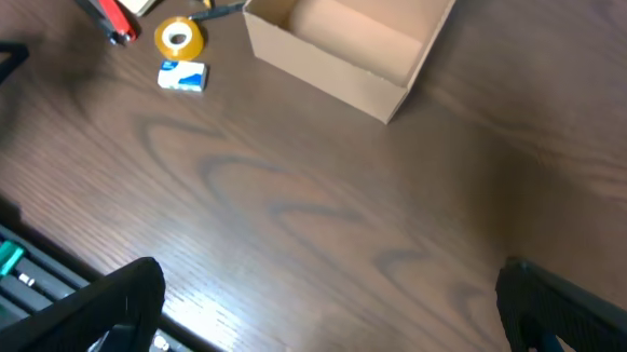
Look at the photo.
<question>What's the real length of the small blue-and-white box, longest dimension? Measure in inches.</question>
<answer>2.2 inches.</answer>
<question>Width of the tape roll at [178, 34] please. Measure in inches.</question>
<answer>2.3 inches.</answer>
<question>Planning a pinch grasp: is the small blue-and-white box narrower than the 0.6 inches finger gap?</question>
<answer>No.</answer>
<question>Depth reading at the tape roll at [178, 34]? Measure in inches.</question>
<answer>17.5 inches.</answer>
